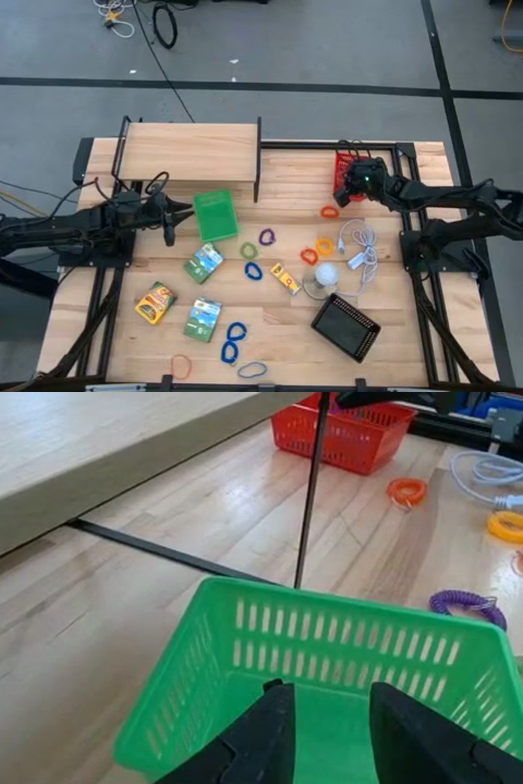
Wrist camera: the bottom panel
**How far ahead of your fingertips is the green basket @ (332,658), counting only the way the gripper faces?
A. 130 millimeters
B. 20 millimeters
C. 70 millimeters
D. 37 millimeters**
A

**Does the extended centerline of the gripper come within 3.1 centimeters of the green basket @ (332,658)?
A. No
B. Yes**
A

